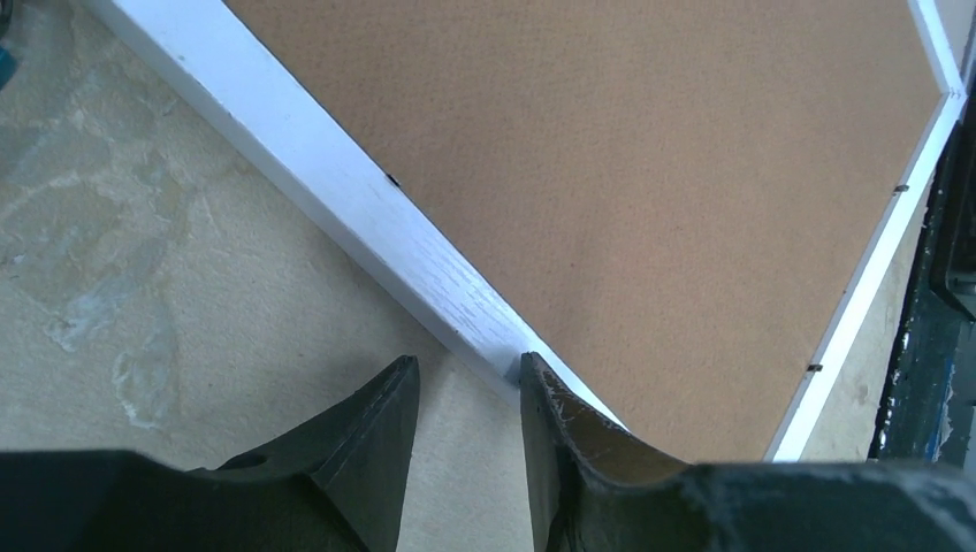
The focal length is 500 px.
Question: Relative to the gripper, how far over to the left or right is the brown backing board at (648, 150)? Roughly is fine.
Answer: right by 68 millimetres

Question: How far forward must the end effector still travel before its fingertips draw even with the brown backing board? Roughly is fine.
Answer: about 87 millimetres

